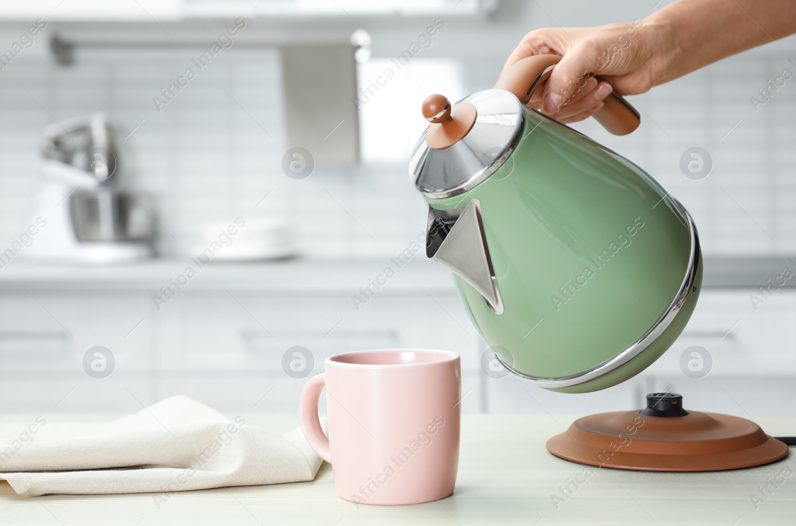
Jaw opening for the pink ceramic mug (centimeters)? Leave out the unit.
11.2
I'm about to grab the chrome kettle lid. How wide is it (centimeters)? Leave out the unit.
9.1
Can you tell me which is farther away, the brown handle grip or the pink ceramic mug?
brown handle grip
